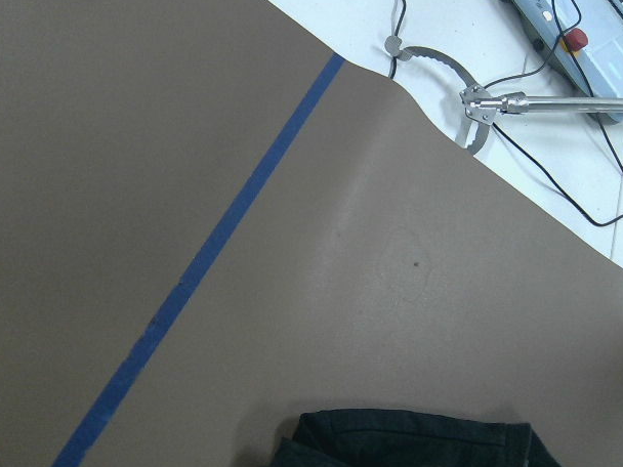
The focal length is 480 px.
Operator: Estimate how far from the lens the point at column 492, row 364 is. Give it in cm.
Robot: 32.3 cm
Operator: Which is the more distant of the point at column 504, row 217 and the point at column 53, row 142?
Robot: The point at column 504, row 217
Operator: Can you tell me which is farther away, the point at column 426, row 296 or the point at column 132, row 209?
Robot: The point at column 426, row 296
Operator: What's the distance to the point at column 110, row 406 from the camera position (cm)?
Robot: 22.6 cm
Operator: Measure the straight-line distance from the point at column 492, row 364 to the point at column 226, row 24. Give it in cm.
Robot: 29.5 cm
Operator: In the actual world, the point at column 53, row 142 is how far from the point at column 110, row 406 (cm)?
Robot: 14.0 cm
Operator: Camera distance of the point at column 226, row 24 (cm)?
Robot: 32.9 cm
